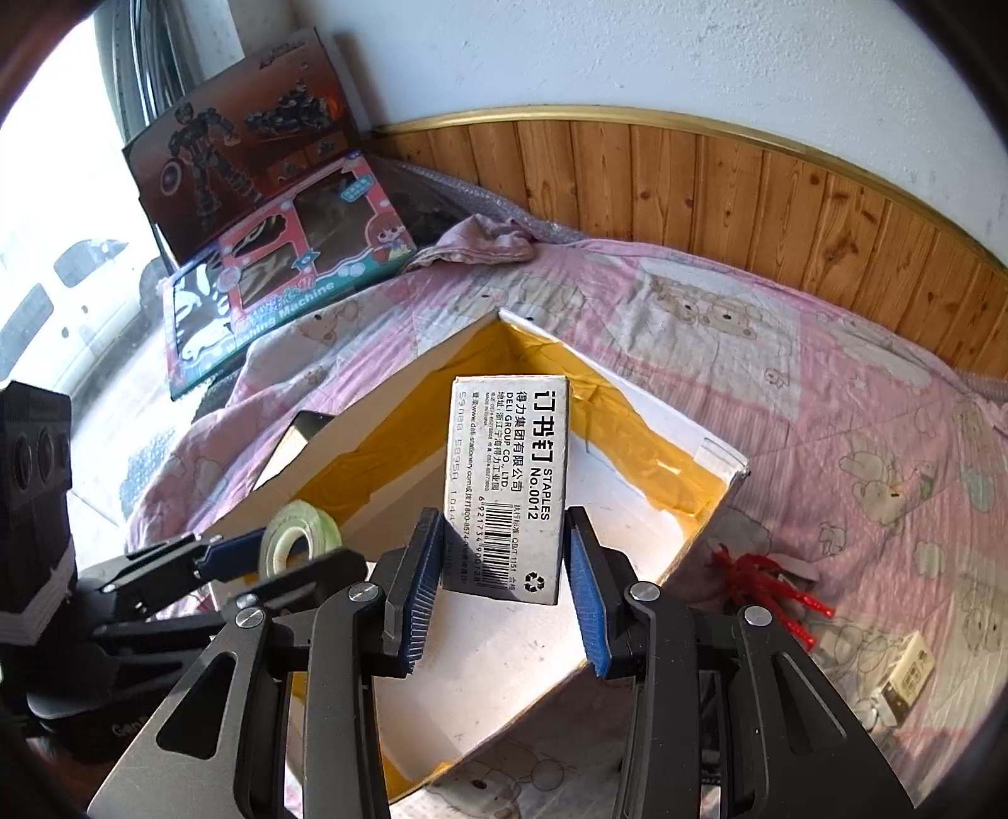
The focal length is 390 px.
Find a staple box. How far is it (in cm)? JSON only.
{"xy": [508, 486], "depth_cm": 11.2}
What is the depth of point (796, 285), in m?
0.42
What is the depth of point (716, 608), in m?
0.24
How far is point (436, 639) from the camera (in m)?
0.27
